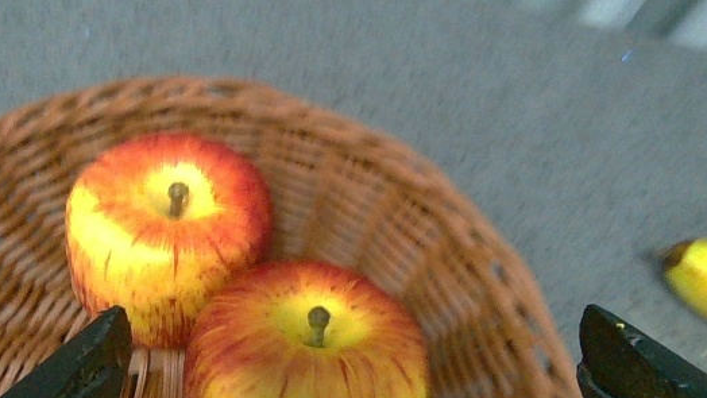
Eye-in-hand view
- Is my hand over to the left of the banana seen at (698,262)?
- yes
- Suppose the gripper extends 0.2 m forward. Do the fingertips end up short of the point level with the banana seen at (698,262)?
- no
